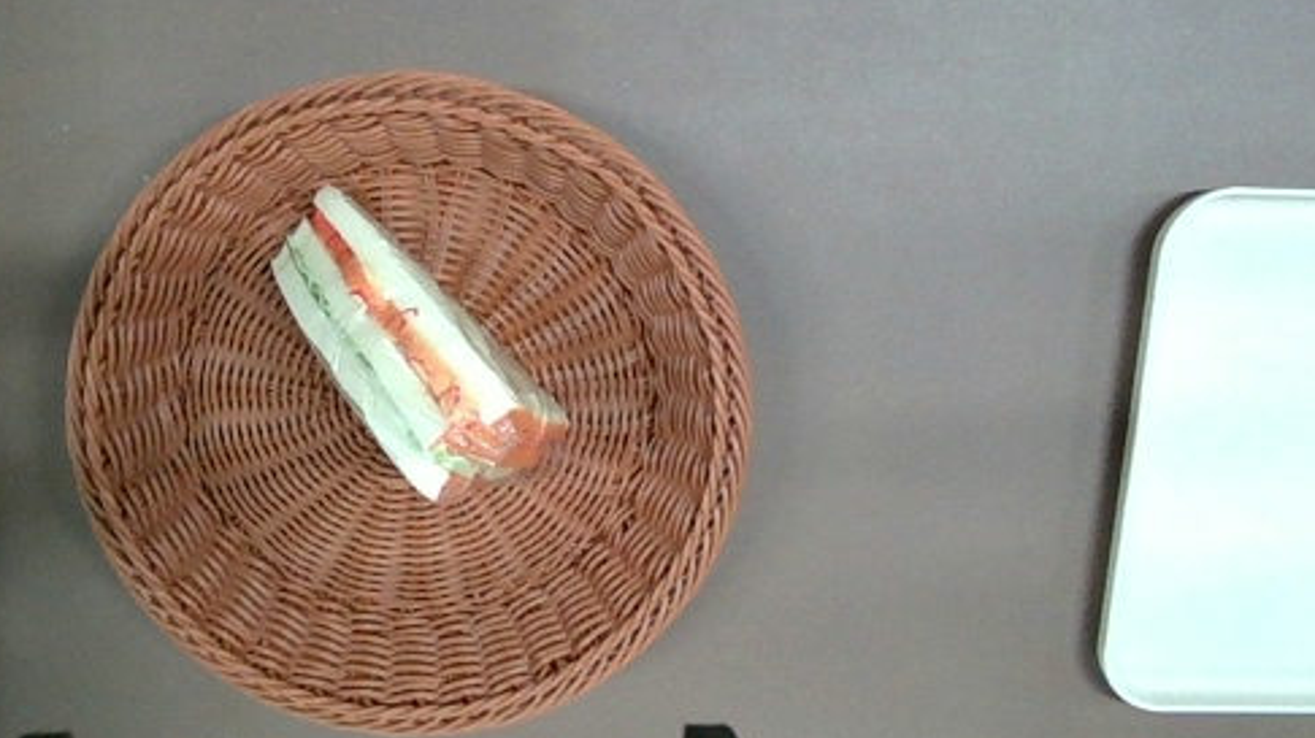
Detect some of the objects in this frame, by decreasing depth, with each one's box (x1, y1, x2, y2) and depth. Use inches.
- brown wicker basket: [68, 73, 749, 735]; 19.5 in
- wrapped sandwich: [273, 187, 568, 500]; 14.8 in

